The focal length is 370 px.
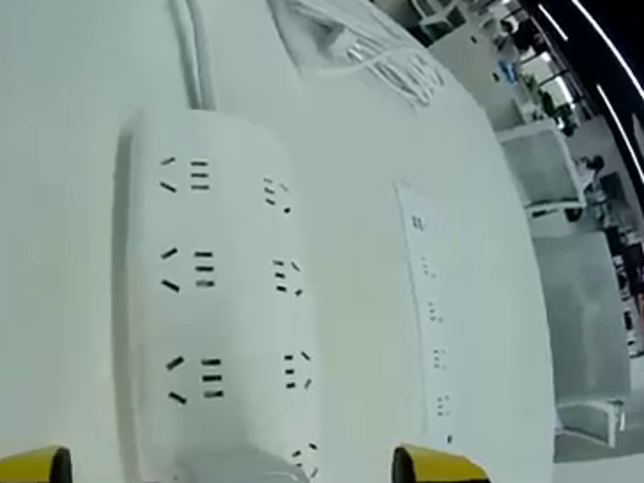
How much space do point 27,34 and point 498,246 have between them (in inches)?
23.90

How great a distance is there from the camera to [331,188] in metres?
0.273

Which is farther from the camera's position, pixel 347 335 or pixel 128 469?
pixel 347 335

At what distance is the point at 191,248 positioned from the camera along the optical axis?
0.149 m

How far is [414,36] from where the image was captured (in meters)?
2.787

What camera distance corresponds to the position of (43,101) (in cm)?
14.4

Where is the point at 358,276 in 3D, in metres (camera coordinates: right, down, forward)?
(0.026, 0.024, 0.262)

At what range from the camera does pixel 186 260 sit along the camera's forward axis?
14.6cm

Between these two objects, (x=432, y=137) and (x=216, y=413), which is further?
(x=432, y=137)

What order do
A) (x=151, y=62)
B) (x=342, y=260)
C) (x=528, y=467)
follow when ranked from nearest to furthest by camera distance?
1. (x=151, y=62)
2. (x=342, y=260)
3. (x=528, y=467)

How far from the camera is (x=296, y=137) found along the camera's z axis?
0.874ft

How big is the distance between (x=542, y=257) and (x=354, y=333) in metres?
0.919

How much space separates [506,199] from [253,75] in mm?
622

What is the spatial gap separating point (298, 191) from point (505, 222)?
0.524 meters

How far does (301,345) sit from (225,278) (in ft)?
0.168

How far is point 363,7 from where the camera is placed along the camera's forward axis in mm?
540

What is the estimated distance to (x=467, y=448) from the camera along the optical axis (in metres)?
0.321

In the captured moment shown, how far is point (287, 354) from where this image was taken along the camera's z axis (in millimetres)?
163

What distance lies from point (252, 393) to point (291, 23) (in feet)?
1.125

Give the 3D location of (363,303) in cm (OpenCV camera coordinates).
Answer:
(2.9, 4.2, 25.6)

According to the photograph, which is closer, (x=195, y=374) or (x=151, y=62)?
(x=195, y=374)

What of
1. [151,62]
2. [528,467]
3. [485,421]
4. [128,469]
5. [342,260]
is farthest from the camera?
[528,467]

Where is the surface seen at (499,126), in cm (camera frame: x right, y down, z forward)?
(113.6, -72.9, 208.3)
